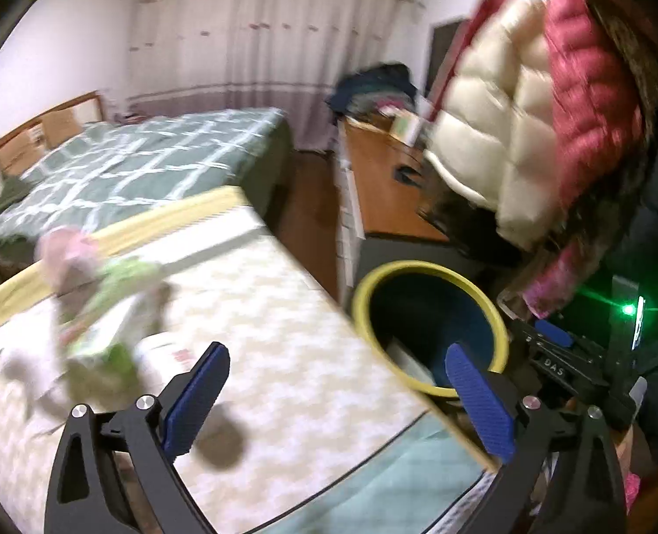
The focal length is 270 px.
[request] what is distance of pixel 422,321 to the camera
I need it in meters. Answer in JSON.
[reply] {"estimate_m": 0.468}
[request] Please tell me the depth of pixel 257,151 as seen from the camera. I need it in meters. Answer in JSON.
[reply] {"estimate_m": 1.258}
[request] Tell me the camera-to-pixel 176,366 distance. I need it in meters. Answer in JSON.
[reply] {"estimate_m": 0.163}
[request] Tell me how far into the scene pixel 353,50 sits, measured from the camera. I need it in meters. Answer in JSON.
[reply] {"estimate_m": 2.161}
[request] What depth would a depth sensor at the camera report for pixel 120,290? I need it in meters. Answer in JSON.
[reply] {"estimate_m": 0.189}
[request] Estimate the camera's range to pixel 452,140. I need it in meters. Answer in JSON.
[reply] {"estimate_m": 0.449}
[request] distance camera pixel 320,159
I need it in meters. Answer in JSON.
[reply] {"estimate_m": 2.716}
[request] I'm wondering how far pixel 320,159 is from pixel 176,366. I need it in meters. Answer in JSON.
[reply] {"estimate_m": 2.829}
